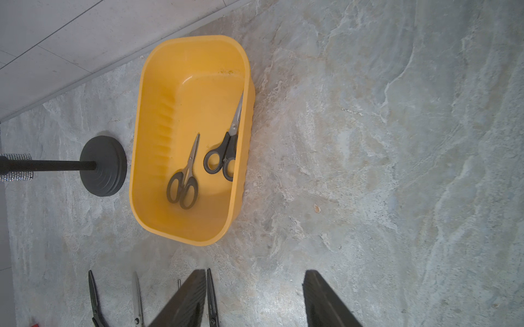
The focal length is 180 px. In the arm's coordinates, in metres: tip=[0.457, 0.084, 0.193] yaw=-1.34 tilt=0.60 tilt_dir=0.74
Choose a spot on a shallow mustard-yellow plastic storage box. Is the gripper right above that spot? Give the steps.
Shallow mustard-yellow plastic storage box: at (150, 141)
Going straight down, the gripper lands at: (294, 217)
Gap right in the picture: about -0.218 m
Gap up in the picture: about 0.107 m
Picture right, in the arm's axes = (cos(yaw), sin(yaw)) = (cos(-1.34), sin(-1.34)) = (0.229, -0.973)
Picture up, in the arm's axes = (-sin(yaw), cos(yaw)) = (0.973, 0.229)
Move = gap right * picture right + gap up * picture up = -0.218 * (0.229, -0.973) + 0.107 * (0.973, 0.229) = (0.054, 0.237) m
New position = tip + move = (0.457, 0.084) + (0.054, 0.237) = (0.511, 0.321) m
Distance to move = sqrt(0.054^2 + 0.237^2) = 0.243 m
Lined up (within 0.02 m)? 0.243 >= 0.02, so no
